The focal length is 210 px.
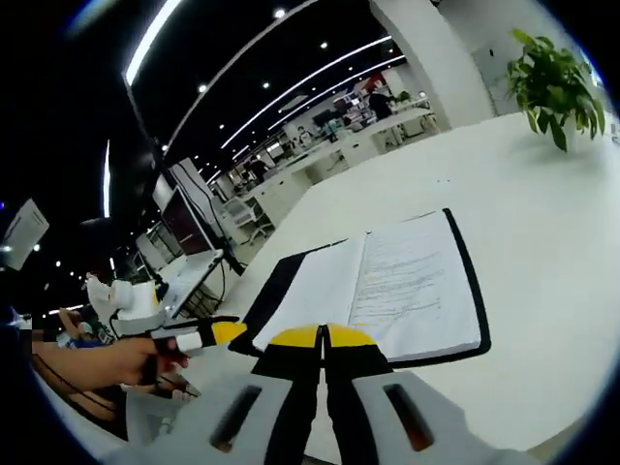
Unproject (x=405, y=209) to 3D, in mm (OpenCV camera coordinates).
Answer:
(218, -70, 475)

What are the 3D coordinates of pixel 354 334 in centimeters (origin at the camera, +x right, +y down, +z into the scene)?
(1.8, 4.9, 9.5)

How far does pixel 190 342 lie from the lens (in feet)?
0.61

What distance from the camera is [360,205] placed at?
63.4cm

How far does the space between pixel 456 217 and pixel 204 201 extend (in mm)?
4920

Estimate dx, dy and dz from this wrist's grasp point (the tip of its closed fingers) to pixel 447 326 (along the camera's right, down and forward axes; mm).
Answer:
(151, 45, 68)

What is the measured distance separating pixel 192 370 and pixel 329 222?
1.985 feet

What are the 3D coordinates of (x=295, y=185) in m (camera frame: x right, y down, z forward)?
(-0.299, -0.710, 2.701)

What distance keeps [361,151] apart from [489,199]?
211.9cm

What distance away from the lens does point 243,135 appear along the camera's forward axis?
210.30 inches

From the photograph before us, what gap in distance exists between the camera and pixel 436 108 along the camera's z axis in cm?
202.6

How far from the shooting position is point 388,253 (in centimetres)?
37.0

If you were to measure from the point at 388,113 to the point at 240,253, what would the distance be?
13.544ft

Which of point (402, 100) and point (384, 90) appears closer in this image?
point (402, 100)

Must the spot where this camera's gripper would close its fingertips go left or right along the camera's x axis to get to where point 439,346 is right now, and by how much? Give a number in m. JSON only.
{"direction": "right", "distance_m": 0.135}

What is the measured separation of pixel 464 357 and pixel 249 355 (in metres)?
0.37

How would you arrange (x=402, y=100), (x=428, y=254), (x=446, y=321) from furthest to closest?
(x=402, y=100), (x=428, y=254), (x=446, y=321)

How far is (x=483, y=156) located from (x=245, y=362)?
32.97 inches

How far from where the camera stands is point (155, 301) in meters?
0.20

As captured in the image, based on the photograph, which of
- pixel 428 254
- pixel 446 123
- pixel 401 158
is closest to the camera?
pixel 428 254

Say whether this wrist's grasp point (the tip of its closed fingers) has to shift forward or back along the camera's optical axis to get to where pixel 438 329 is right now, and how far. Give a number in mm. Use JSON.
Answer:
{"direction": "forward", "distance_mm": 73}

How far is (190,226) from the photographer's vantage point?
0.56m

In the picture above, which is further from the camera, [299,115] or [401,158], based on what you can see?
[299,115]

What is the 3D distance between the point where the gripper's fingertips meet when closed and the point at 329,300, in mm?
237

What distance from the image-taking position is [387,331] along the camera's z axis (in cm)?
24.0

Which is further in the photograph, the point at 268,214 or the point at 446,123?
the point at 268,214

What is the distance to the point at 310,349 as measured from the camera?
80mm
